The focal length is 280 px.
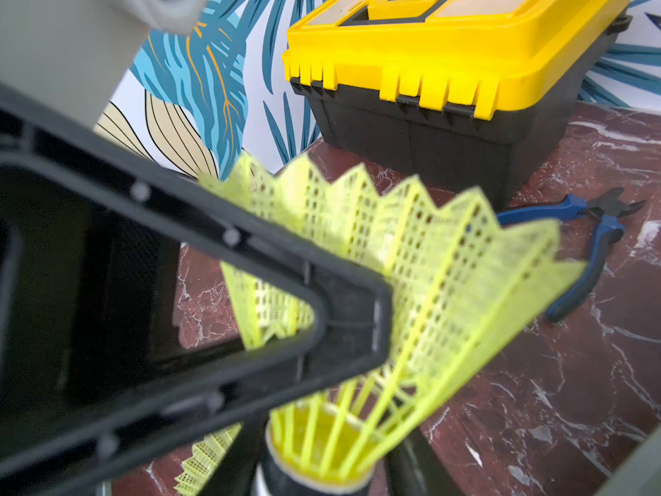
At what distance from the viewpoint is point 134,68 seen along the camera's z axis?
0.40m

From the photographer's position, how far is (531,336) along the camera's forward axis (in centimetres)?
24.2

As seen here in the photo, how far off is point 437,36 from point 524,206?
0.18m

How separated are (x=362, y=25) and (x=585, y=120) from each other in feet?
0.99

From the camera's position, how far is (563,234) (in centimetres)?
28.2

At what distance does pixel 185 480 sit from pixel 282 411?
0.767 feet

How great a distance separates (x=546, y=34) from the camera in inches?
7.86

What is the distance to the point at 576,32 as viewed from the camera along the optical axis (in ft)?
0.67

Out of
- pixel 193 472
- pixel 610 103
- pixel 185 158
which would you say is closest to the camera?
pixel 193 472

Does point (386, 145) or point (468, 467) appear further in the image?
point (386, 145)

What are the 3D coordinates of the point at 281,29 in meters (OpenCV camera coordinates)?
(-0.086, -0.357, 0.483)

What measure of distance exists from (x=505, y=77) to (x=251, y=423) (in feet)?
0.84

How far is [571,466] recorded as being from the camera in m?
0.19

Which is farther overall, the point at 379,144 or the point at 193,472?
the point at 379,144

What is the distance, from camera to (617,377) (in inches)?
8.24

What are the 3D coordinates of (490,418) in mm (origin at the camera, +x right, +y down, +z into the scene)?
(125, 124, 220)

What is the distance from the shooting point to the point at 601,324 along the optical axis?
23.0 centimetres

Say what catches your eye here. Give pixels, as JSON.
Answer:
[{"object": "raised shuttlecock", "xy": [409, 257]}]
